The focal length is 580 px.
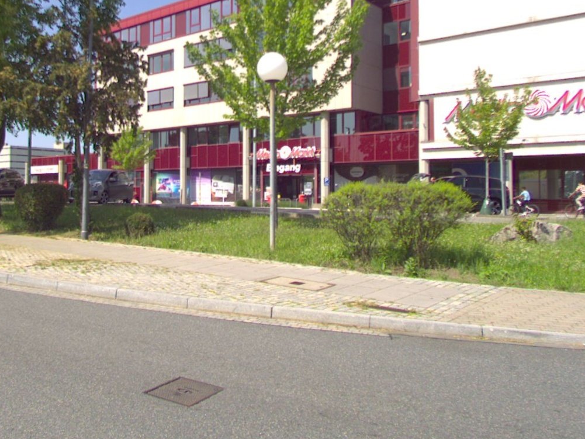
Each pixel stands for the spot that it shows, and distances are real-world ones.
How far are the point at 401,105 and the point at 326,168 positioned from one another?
7.54 m

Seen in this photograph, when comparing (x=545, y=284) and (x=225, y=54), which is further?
(x=225, y=54)

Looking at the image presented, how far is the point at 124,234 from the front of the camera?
44.5ft

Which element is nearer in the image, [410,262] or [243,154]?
[410,262]

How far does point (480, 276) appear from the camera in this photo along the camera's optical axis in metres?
8.90

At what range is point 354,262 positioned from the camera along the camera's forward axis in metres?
9.72

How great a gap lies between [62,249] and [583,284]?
28.3ft

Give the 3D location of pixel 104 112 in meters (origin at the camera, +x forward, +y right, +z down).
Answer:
(12.53, -4.21, -2.32)

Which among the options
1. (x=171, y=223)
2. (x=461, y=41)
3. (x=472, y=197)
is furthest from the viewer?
(x=461, y=41)

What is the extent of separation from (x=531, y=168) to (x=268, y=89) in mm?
31492

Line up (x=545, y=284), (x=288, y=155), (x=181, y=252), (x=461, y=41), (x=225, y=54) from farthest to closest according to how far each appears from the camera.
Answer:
1. (x=288, y=155)
2. (x=461, y=41)
3. (x=225, y=54)
4. (x=181, y=252)
5. (x=545, y=284)

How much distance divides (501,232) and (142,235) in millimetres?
7331

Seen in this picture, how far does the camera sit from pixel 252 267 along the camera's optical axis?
363 inches

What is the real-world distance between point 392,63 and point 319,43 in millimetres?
35647

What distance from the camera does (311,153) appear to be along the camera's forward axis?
45.5 meters

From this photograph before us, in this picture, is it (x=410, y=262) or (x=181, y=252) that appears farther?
(x=181, y=252)

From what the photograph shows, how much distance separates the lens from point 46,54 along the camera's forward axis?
1264cm

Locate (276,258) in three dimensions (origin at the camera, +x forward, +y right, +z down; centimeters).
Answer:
(1029, -30, 64)

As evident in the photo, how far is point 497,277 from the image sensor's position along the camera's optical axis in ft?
28.5

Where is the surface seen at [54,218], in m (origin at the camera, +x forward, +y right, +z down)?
(14.64, -6.25, 0.03)

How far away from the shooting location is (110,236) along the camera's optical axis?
44.2 feet

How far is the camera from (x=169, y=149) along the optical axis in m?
55.1

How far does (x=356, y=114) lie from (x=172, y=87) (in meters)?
18.5
